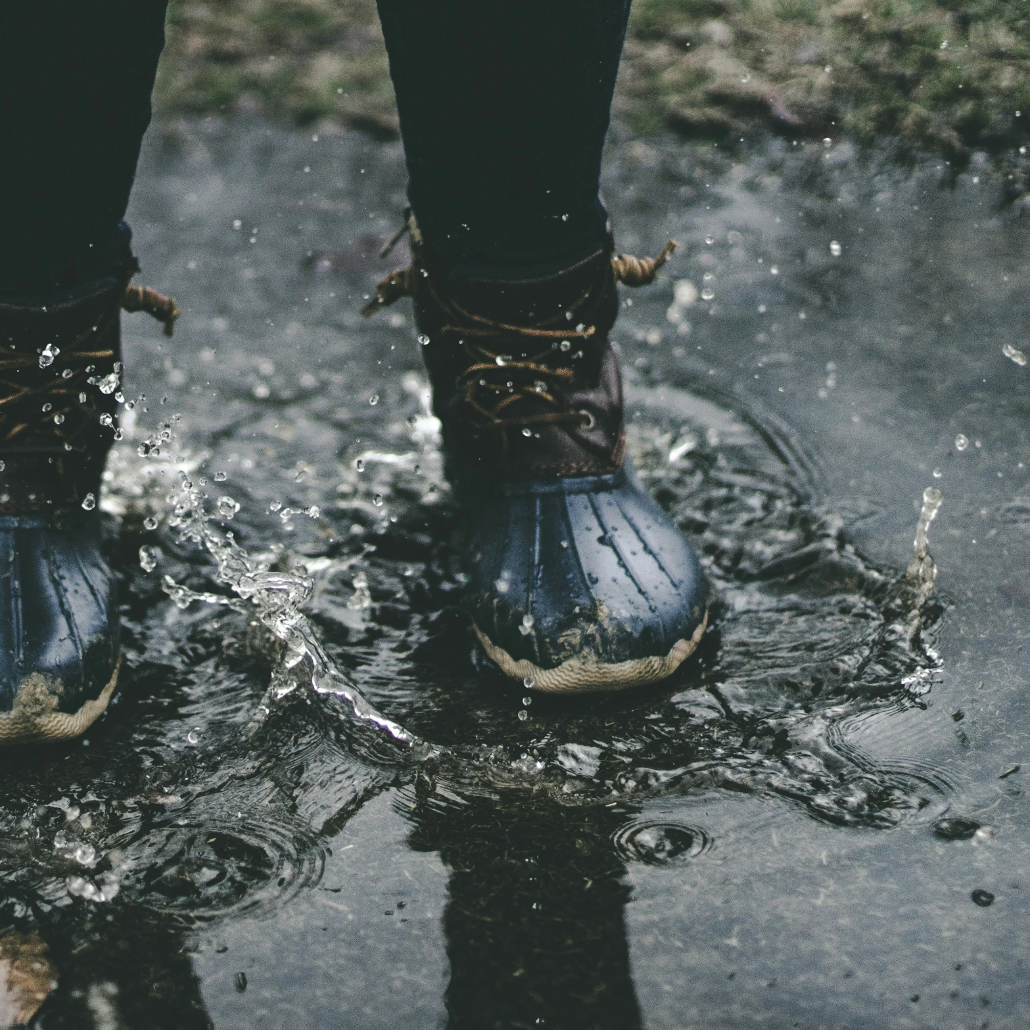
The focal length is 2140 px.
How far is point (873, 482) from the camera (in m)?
1.120
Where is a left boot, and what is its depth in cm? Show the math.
Position in the image: (553, 473)
Opposite edges: (409, 218), (618, 686)
Size in pixels = sqrt((618 - 409)**2 + (686 - 218)**2) = 513 px
Actual size ~ 24.1 cm
Distance = focal length * actual size / size in pixels = 2140 * 24.1 / 513 = 100.5 cm
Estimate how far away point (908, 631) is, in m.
1.001
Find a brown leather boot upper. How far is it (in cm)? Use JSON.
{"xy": [18, 394], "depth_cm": 99.1}
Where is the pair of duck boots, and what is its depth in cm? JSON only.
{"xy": [59, 421], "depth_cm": 100.2}
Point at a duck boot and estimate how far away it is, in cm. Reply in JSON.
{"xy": [8, 511], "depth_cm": 100.2}
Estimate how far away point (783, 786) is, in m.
0.919
